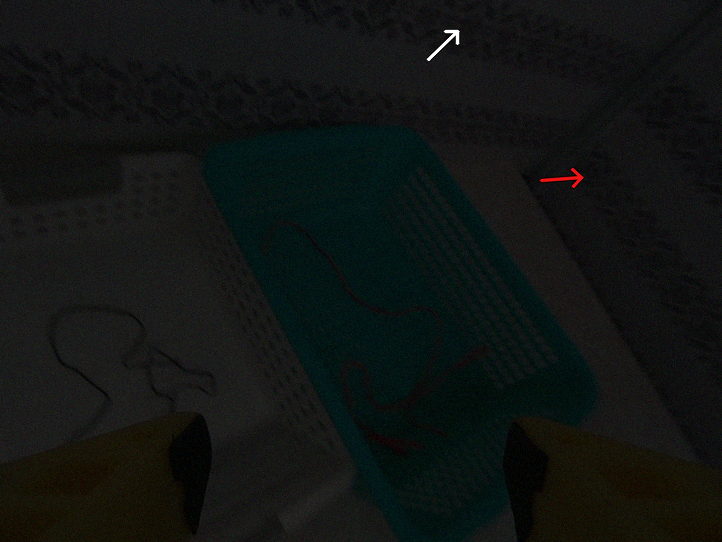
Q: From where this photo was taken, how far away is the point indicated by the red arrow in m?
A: 0.756
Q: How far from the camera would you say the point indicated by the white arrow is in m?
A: 0.479
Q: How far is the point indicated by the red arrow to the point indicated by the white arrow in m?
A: 0.405
